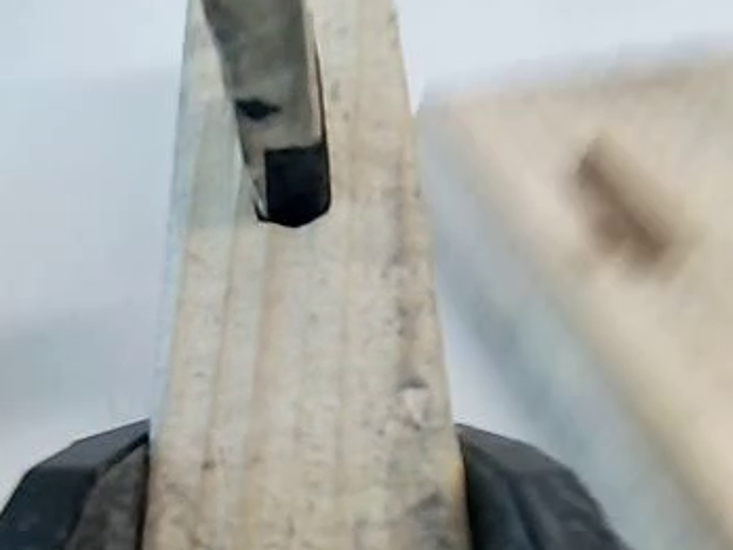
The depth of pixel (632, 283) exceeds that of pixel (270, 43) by 6.9 cm.
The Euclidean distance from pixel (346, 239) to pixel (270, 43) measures 3.0 cm.
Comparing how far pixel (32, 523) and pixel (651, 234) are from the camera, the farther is pixel (651, 234).
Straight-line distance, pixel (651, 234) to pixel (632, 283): 1.7 cm.
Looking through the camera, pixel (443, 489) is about 7.5 cm away.
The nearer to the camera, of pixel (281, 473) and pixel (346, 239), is pixel (281, 473).
